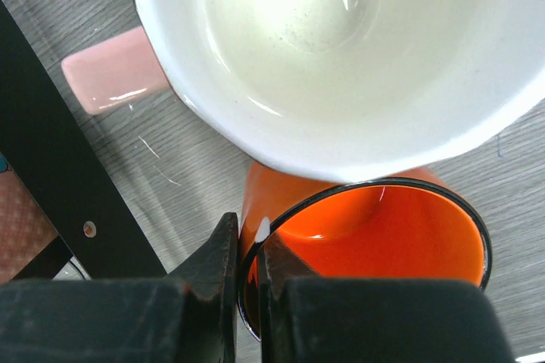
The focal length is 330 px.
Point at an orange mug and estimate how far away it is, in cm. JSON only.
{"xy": [387, 227], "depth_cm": 16.5}
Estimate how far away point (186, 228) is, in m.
0.219
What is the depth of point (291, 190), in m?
0.105
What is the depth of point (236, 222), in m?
0.134
